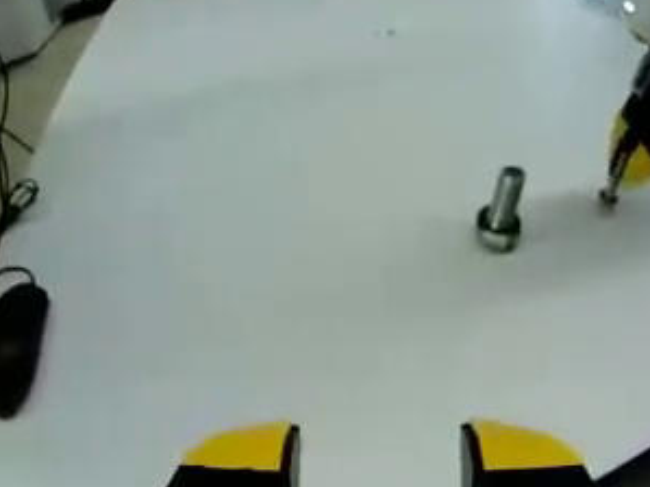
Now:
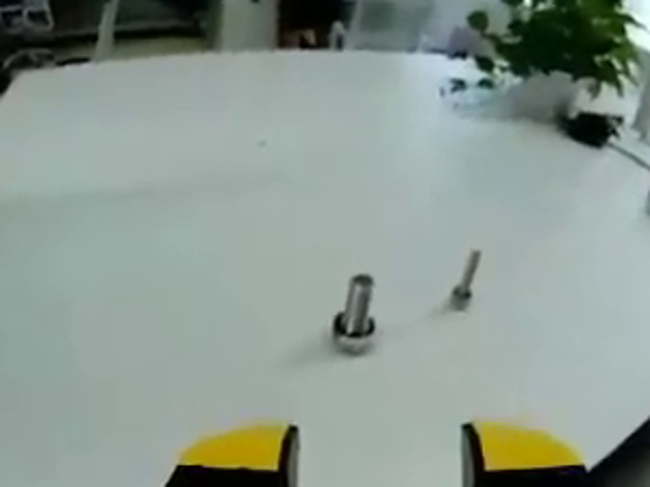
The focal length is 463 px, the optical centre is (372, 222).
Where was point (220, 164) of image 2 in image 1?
[348, 55]
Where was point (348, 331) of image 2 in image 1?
[493, 227]
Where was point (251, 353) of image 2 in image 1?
[388, 251]
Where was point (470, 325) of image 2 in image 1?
[614, 233]
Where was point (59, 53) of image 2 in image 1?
out of view
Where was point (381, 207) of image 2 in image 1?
[520, 100]
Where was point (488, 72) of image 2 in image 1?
out of view
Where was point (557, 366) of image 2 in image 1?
out of view
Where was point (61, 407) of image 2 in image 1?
[183, 313]
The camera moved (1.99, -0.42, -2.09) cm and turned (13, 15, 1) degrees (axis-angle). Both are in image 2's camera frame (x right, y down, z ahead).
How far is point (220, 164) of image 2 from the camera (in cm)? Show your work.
Same point in image 1: (348, 55)
Lens distortion: too large to triangulate
Depth by eye ≈ 59.4 cm
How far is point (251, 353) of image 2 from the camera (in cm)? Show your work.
Same point in image 1: (388, 251)
Lens distortion: too large to triangulate
Depth by eye ≈ 34.6 cm
